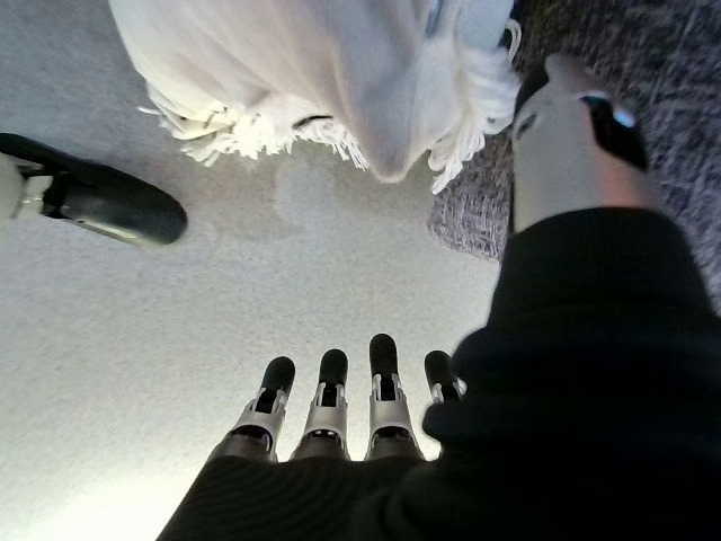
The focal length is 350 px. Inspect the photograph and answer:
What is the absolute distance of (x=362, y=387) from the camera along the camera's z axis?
0.532m

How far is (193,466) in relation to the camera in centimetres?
47.5

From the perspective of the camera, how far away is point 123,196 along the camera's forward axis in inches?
13.57

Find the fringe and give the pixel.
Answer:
[242, 130]

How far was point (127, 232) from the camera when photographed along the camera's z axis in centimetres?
35.5

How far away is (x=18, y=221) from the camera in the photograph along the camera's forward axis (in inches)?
13.34

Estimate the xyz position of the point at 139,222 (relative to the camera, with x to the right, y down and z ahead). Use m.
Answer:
(-0.225, -0.057, 0.355)

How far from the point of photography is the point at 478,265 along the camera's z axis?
0.544 m

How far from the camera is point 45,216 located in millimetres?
345

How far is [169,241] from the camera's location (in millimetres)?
381
